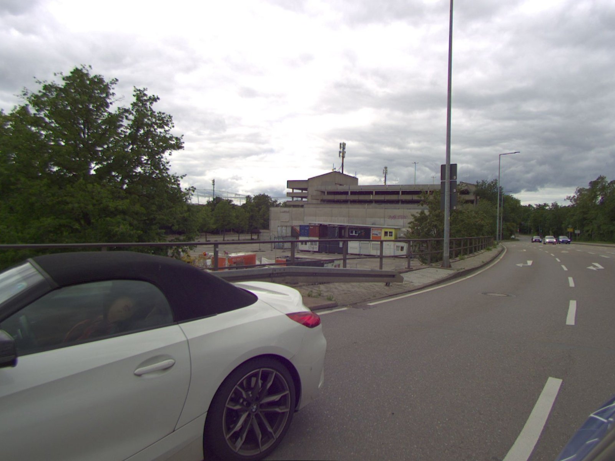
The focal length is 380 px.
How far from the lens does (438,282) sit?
11.5m

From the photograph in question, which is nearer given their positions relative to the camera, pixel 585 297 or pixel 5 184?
pixel 585 297

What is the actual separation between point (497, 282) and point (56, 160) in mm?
15684

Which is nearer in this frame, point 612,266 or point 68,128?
point 68,128

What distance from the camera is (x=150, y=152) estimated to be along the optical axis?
1807 cm

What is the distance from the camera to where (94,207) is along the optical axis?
14.4m

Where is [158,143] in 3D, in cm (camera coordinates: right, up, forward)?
(-710, 399, 1799)

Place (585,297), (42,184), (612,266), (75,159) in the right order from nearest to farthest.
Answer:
(585,297) → (42,184) → (75,159) → (612,266)

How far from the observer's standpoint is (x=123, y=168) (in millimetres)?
16842

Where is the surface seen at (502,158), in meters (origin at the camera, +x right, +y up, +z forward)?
(24.44, 8.65, 48.44)

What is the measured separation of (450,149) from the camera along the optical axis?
570 inches

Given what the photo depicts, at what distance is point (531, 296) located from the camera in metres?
9.05

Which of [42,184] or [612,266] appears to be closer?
[42,184]

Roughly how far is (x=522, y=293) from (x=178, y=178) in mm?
16378

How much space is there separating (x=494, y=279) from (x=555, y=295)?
324cm

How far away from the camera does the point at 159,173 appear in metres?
17.7

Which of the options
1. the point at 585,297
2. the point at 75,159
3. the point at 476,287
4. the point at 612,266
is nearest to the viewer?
the point at 585,297

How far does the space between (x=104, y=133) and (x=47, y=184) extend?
4.40 metres

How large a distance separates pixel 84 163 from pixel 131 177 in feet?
10.4

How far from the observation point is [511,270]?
15586 millimetres

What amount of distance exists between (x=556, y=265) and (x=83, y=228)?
2103 centimetres

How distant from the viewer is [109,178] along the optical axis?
1686 centimetres

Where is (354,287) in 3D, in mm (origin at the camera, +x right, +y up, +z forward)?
(1132, -1342, 9318)
